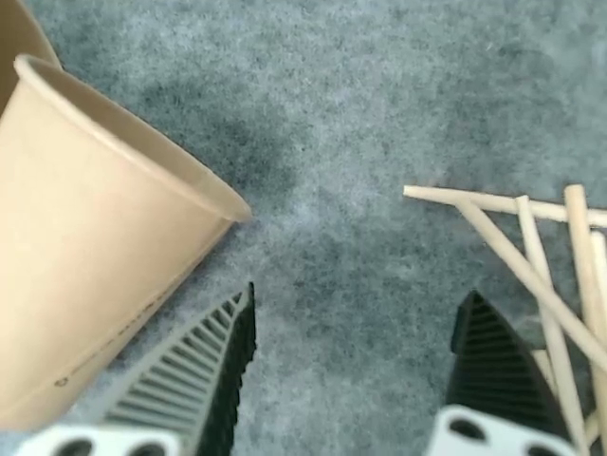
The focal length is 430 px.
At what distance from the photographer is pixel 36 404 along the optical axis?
0.11m

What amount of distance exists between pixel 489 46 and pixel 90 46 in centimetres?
16.2

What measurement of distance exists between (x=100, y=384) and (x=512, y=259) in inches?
5.98

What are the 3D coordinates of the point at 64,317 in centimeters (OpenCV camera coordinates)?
(-5.3, 2.1, 9.9)

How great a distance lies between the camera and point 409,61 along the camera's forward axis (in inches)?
6.70

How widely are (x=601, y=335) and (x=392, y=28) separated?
13.3 cm

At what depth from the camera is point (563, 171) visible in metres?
0.16

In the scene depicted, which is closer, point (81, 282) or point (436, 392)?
point (81, 282)

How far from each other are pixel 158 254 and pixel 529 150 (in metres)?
0.14

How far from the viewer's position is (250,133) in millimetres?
170

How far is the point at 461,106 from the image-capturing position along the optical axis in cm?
16.5

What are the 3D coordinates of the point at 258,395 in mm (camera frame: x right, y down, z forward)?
(-13, 59, 152)

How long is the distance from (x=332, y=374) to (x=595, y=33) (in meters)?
0.16

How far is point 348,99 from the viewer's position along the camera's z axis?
0.17 m

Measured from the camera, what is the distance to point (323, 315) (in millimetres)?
155

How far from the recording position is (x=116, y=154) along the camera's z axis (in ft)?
0.28

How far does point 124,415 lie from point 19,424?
5.1cm

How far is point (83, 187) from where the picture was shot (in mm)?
89

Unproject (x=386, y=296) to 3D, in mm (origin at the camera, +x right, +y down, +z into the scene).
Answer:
(33, 25, 154)

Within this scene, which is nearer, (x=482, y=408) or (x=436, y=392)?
(x=482, y=408)
